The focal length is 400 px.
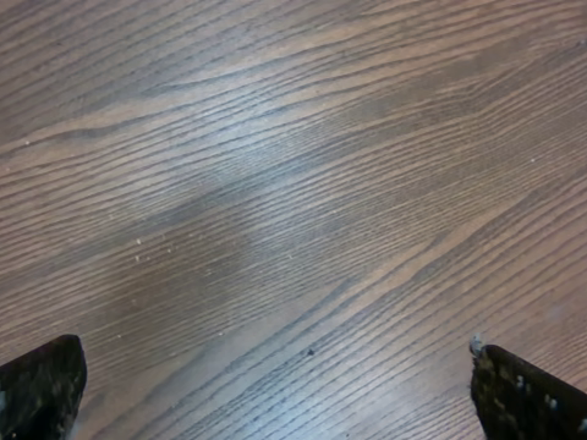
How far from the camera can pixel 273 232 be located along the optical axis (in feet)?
0.873

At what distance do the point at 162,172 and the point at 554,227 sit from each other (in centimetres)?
29.0

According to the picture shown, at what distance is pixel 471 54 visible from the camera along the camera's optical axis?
0.935 ft

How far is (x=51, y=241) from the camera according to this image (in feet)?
0.792

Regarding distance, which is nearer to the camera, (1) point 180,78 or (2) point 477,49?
(1) point 180,78

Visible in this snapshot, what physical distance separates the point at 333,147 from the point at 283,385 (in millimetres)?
167

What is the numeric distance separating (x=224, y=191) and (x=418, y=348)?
179 millimetres

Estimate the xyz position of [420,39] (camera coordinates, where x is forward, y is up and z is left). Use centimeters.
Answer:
(27.7, 12.6, -8.8)

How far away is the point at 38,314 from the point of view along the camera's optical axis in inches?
9.54

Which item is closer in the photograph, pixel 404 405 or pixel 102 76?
pixel 102 76

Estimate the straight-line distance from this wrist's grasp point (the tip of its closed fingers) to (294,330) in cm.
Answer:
18.2

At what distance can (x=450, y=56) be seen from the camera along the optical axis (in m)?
0.282

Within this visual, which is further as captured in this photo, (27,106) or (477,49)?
(477,49)

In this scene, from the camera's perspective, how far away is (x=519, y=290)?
0.302 meters

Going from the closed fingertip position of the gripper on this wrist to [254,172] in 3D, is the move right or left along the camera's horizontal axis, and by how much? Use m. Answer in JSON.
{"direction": "left", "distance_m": 0.022}

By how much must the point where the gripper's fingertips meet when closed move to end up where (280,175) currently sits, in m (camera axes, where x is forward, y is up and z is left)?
(0.170, 0.064, 0.006)

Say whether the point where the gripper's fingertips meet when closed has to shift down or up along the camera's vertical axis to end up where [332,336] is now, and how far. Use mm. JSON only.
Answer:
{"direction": "down", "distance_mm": 47}

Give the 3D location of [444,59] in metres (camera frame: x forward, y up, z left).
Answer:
(0.282, 0.114, -0.107)

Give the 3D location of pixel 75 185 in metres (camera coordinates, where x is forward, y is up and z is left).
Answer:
(0.242, 0.022, 0.135)

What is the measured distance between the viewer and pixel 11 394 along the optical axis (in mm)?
69

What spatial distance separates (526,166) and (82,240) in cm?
31.4

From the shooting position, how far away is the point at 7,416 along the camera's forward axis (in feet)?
0.224

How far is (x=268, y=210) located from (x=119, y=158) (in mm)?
100

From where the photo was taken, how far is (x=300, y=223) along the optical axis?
0.269m

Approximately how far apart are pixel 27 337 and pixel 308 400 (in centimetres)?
18.7
